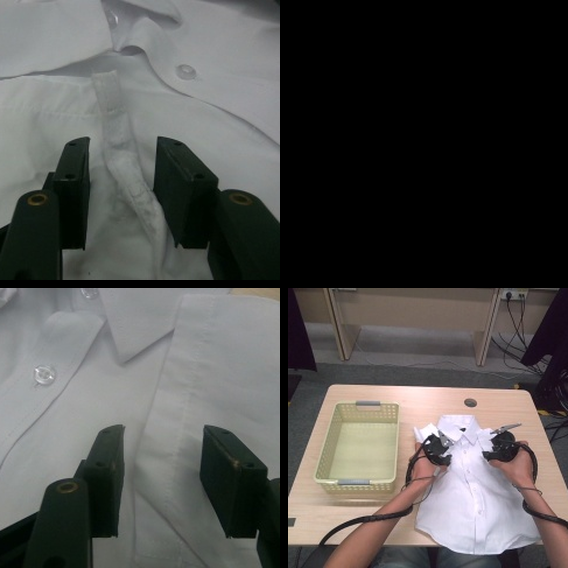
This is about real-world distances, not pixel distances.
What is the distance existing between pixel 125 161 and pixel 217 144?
0.04 m

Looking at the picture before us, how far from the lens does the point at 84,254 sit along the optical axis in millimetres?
85

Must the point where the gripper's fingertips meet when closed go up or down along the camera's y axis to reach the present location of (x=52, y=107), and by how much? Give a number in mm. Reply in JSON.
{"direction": "up", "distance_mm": 24}

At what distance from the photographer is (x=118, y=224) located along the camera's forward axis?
0.290 ft

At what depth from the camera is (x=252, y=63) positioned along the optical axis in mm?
135

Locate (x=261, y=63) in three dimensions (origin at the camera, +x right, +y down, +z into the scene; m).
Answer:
(0.059, -0.038, 0.134)

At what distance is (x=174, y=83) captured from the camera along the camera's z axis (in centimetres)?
12.3

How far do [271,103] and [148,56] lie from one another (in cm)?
5.9

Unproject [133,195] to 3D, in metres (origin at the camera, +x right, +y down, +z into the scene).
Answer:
(-0.003, 0.020, 0.090)

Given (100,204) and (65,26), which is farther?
(65,26)

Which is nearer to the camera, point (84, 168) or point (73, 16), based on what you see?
point (84, 168)

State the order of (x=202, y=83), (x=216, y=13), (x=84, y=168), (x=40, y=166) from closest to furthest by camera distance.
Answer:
(x=84, y=168) < (x=40, y=166) < (x=202, y=83) < (x=216, y=13)

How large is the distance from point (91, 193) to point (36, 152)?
3.2 centimetres

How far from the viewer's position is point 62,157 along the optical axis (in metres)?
0.08

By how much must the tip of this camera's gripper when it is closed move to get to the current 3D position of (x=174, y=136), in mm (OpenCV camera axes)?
(21, -9, -10)

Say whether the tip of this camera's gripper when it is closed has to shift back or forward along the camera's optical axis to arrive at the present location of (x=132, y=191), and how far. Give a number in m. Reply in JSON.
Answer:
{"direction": "back", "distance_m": 0.023}

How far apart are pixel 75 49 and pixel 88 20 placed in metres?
0.02

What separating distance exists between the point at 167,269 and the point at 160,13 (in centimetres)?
13.5

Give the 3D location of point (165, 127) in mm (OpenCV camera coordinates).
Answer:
(10, -5, 108)

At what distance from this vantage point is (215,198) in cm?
7.4

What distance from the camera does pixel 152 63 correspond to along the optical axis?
12.9 cm

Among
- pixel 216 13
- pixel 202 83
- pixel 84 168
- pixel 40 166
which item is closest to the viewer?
pixel 84 168

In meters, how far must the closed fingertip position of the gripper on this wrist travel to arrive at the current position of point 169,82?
0.04

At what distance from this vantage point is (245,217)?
0.07 meters

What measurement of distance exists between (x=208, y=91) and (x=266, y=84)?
25mm

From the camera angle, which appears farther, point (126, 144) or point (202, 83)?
point (202, 83)

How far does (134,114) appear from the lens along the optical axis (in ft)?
0.37
